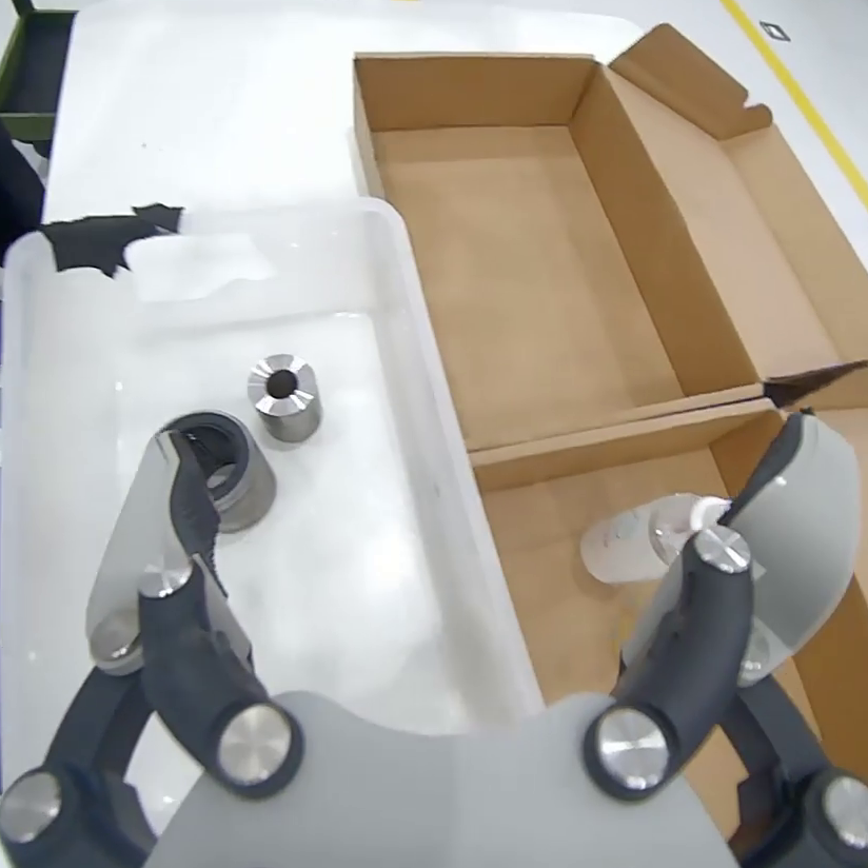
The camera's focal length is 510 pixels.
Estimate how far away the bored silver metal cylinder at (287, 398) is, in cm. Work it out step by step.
True size ≈ 3.4 cm
Opposite edges: (254, 406), (317, 392)
Size in the image = √((317 - 254)² + (406 - 392)²) = 65 px
Depth = focal length × true size / size in the image = 510 × 3.4 / 65 = 26.7 cm
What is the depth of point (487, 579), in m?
0.217
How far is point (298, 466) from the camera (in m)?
0.317
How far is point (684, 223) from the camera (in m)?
0.359
